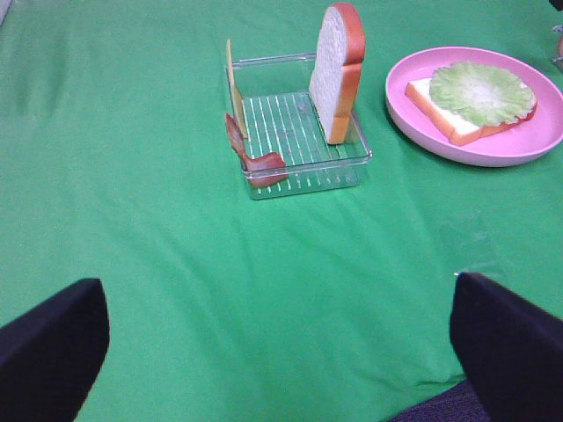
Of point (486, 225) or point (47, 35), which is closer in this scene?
point (486, 225)

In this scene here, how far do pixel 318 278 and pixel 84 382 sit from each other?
312 mm

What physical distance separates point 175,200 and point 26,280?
0.154m

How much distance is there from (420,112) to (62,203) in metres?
0.428

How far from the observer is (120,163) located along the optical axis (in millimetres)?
502

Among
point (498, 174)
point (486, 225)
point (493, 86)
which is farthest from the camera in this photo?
point (493, 86)

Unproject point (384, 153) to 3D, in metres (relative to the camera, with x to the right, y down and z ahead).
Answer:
(0.123, -0.045, 0.510)

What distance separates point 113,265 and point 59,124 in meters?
0.232

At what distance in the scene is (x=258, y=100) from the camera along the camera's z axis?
0.572m

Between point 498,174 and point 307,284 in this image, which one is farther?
point 498,174

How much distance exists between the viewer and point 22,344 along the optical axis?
0.273 ft

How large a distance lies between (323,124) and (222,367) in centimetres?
29.5

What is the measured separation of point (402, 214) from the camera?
1.484ft

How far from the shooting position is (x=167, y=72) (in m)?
0.613

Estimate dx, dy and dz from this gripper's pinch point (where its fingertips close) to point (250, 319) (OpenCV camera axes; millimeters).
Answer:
(-26, 80, 259)

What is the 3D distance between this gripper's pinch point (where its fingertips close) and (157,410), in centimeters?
27.0

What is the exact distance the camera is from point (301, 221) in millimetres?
446

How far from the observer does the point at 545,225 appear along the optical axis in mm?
442

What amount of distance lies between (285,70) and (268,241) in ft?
0.846

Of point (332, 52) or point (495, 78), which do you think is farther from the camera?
point (495, 78)

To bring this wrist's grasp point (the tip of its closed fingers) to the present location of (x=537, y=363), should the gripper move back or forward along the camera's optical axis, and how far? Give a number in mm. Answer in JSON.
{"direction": "back", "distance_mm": 34}

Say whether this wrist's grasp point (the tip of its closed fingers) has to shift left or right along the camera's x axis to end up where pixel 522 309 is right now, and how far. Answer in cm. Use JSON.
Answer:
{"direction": "right", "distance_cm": 5.3}

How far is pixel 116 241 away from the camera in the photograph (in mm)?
433

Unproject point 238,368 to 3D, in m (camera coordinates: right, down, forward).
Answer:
(-0.033, 0.143, 0.353)

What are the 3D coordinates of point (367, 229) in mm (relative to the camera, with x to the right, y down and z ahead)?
(88, 39, 440)

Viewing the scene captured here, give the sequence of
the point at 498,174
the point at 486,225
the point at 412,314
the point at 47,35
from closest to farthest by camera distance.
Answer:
1. the point at 412,314
2. the point at 486,225
3. the point at 498,174
4. the point at 47,35

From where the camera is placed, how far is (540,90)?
54.1 cm
